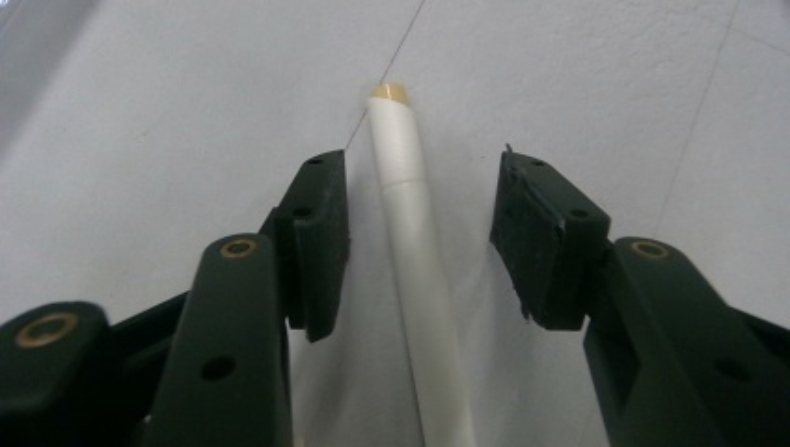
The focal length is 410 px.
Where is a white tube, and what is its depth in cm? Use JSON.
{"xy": [420, 280], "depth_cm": 10.7}
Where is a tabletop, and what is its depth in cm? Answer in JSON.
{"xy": [653, 112], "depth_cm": 12.4}
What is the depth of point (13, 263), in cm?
10.7
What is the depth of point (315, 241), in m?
0.075
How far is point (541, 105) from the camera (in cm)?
12.2
